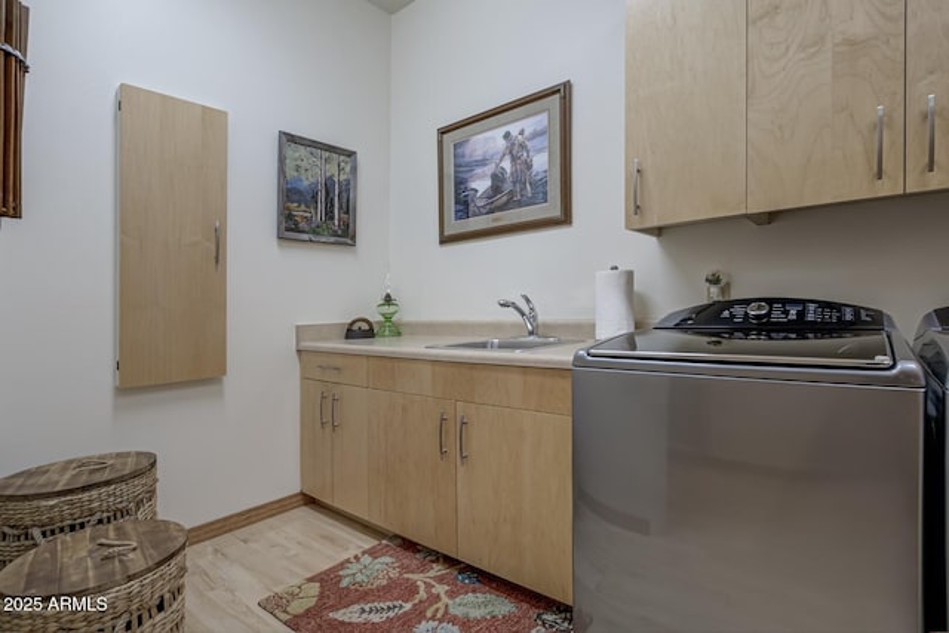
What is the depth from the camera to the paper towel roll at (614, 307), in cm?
181.0
